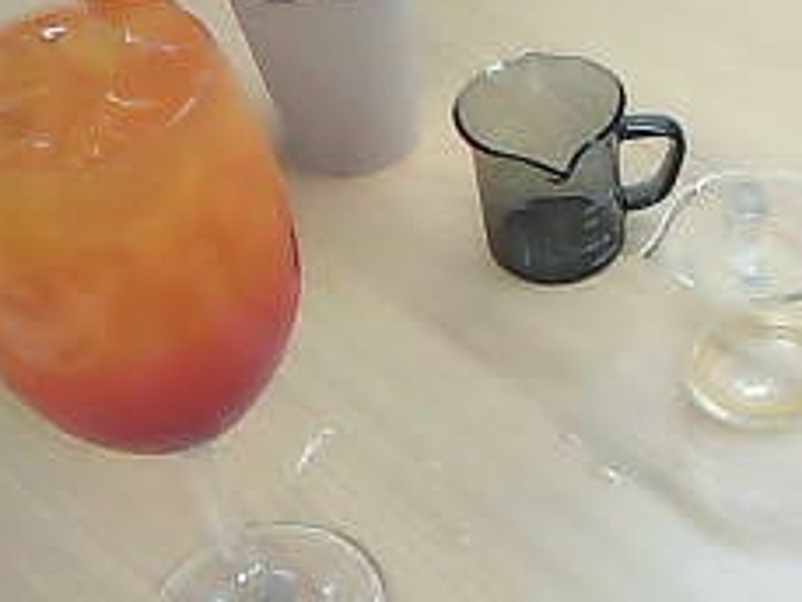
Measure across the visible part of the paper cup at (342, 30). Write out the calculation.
Physical size ≈ 6.3 cm
Edge pixels: (244, 33), (412, 29)
Size in the image = √((412 − 244)² + (33 − 29)²) = 168 px
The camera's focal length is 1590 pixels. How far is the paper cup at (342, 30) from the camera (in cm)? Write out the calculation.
Depth = focal length × physical size ÷ size in the image = 1590 × 6.3 ÷ 168 = 59.6 cm
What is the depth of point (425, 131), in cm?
64.0
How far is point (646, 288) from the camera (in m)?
0.555
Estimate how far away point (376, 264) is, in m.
0.582
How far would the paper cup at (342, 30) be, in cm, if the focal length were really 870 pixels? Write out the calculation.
Depth = focal length × physical size ÷ size in the image = 870 × 6.3 ÷ 168 = 32.6 cm
